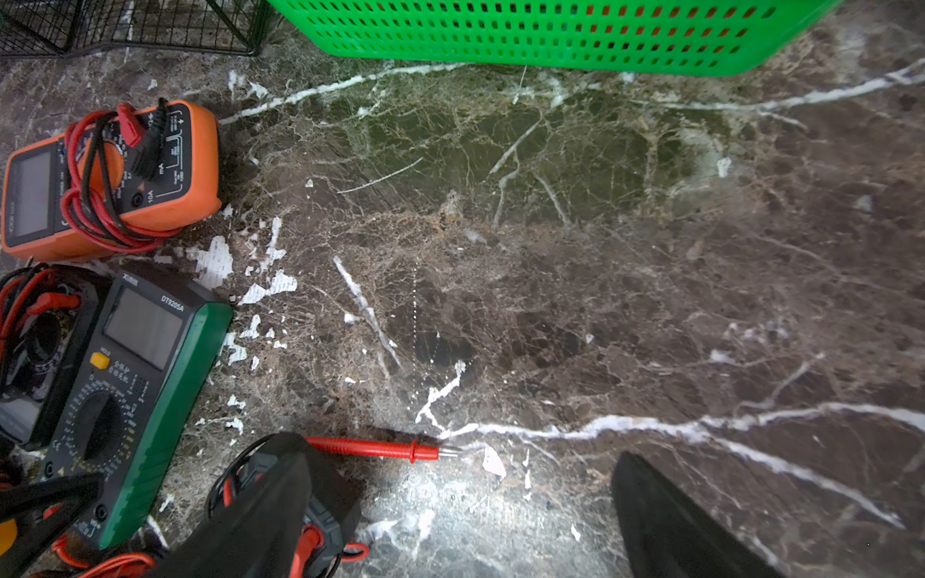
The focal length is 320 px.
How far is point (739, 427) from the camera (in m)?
0.171
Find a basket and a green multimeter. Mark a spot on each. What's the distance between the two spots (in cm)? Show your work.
Basket: pixel (682, 37), depth ≈ 16.1 cm
Green multimeter: pixel (159, 334), depth ≈ 22.1 cm
Offset in the image plane ≈ 34.7 cm
Depth offset = 22.1 − 16.1 = 6.0 cm
Total distance = √(offset in the image plane² + depth offset²) = √(34.7² + 6.0²) = 35.2 cm
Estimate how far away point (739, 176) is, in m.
0.184
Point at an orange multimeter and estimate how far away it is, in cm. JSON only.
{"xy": [171, 199], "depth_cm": 21.3}
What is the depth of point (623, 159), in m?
0.198
